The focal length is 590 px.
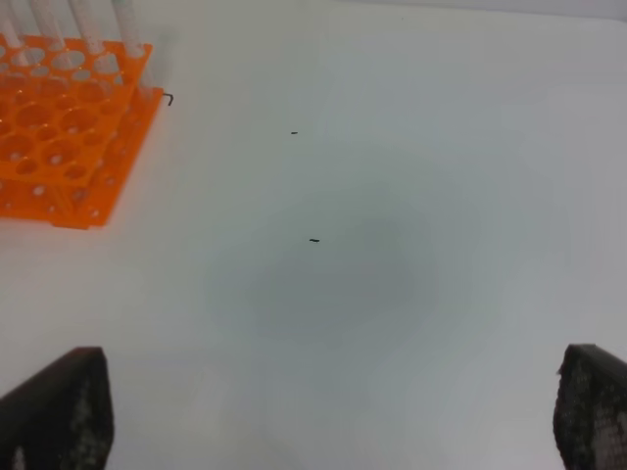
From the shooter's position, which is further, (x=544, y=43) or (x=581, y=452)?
(x=544, y=43)

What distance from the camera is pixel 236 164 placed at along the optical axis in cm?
52.4

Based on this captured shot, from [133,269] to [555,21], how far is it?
0.520 meters

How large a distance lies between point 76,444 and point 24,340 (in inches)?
13.98

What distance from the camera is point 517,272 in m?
0.442

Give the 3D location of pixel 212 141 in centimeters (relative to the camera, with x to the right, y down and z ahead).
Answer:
(-9.1, -9.0, 54.4)

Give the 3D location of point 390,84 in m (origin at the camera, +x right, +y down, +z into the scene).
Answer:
(0.079, -0.154, 0.591)

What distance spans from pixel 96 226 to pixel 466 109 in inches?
13.81

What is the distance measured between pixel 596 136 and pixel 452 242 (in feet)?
0.613

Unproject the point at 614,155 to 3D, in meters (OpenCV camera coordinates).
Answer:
(0.264, -0.073, 0.518)

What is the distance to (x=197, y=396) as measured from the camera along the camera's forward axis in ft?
1.272

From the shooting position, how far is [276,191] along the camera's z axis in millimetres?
502

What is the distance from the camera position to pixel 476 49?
0.623m

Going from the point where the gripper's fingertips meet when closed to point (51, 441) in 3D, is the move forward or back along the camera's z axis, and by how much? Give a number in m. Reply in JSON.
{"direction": "back", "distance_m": 0.026}

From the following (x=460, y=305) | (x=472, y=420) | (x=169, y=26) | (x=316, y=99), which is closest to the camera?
(x=472, y=420)

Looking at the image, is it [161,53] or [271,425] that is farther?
[161,53]

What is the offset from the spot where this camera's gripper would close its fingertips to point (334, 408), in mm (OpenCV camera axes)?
(10, 78, 260)

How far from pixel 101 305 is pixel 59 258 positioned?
6.1 cm

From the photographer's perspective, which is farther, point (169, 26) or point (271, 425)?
point (169, 26)

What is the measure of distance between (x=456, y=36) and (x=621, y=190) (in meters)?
0.252

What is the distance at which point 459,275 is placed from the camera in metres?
0.443

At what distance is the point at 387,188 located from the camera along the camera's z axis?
501 mm

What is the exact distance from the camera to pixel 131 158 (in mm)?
510

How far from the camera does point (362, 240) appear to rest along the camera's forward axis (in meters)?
0.466

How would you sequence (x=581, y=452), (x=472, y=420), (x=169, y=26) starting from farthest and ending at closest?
1. (x=169, y=26)
2. (x=472, y=420)
3. (x=581, y=452)

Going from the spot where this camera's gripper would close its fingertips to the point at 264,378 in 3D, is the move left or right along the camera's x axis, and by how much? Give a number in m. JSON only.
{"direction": "left", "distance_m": 0.036}

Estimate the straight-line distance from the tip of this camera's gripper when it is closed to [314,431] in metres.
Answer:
0.267
